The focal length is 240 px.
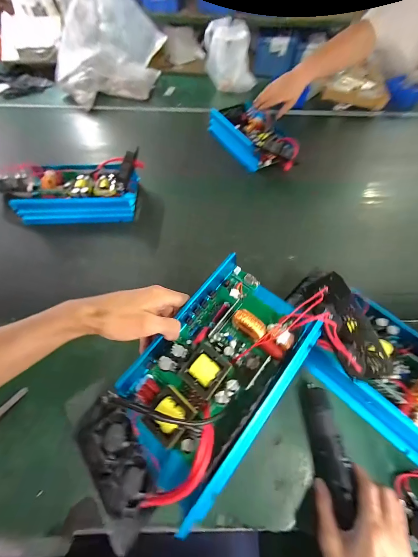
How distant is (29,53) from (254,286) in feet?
4.210

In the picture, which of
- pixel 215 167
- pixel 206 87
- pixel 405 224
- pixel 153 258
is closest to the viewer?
pixel 153 258

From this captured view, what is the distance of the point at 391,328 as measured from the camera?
0.393 m

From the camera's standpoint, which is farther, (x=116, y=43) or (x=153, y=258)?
(x=116, y=43)

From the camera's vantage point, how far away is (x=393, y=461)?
0.351 metres

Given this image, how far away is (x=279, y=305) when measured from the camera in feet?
1.118

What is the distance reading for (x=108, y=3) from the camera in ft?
3.881

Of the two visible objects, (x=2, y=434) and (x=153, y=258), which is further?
(x=153, y=258)

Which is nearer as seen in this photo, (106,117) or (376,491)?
(376,491)

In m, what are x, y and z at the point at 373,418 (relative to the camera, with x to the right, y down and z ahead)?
(0.254, 0.216, 0.374)

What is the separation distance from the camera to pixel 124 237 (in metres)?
0.597

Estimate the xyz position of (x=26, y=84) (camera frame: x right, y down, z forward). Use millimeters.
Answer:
(-655, -698, 872)

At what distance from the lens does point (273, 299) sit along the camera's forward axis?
348mm

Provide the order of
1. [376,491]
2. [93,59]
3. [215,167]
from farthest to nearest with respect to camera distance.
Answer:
[93,59] → [215,167] → [376,491]

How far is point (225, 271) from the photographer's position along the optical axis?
344mm

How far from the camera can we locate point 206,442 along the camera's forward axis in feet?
0.792

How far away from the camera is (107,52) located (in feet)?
2.776

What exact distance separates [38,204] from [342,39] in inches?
40.11

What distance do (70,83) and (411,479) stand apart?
1277 millimetres

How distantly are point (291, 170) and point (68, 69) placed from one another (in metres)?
0.867

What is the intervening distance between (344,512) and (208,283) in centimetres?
32.0

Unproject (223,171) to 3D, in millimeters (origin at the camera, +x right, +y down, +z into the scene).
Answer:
(43, -311, 704)

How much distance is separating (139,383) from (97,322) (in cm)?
10.5
